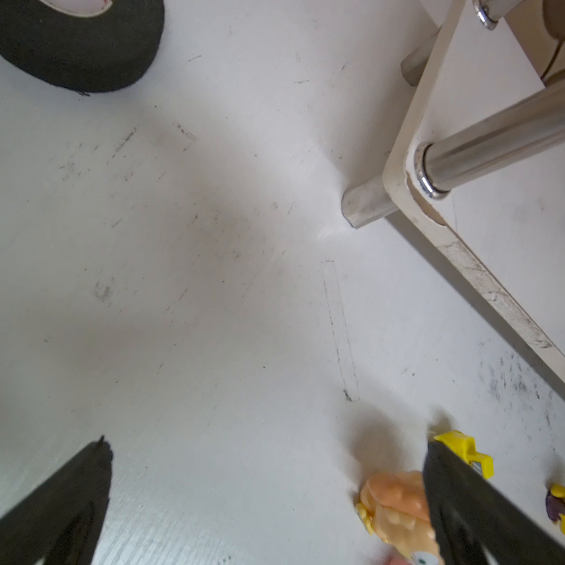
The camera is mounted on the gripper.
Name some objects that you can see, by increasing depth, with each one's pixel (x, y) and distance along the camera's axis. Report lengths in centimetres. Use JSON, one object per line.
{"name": "orange toy figure", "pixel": [394, 508], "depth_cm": 17.2}
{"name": "yellow plastic toy", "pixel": [463, 445], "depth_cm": 22.5}

